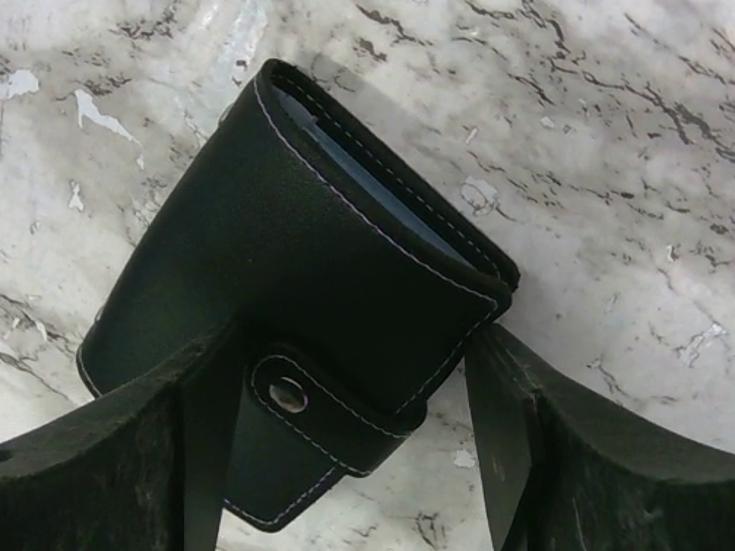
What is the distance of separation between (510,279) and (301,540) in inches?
4.53

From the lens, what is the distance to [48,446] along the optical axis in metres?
0.078

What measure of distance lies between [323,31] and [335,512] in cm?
13.7

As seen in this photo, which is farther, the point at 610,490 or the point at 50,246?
the point at 50,246

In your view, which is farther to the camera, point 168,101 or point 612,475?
point 168,101

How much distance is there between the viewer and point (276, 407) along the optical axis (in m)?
0.149

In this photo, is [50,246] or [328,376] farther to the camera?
[50,246]

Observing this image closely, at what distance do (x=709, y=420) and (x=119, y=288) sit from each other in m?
0.145

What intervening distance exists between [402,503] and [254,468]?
0.045 meters

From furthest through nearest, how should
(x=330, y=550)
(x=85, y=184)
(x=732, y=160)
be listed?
(x=330, y=550), (x=85, y=184), (x=732, y=160)

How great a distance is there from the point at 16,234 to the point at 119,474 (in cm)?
13.5

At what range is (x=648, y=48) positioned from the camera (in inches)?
4.61

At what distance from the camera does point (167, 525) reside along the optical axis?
95 mm

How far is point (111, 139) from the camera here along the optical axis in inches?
6.39

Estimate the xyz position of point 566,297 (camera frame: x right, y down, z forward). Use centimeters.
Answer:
(4.5, 0.5, 14.3)

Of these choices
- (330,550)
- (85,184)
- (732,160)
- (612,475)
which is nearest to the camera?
(612,475)

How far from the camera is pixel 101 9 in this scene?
0.486ft

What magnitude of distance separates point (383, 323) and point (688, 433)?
0.253 feet

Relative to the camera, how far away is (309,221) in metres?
0.135

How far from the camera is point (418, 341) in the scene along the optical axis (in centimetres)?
14.1

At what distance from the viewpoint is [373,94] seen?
0.137 metres

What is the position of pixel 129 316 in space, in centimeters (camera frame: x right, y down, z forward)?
(-5.9, 1.0, 15.9)

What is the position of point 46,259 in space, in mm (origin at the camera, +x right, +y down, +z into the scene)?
(-93, -5, 186)
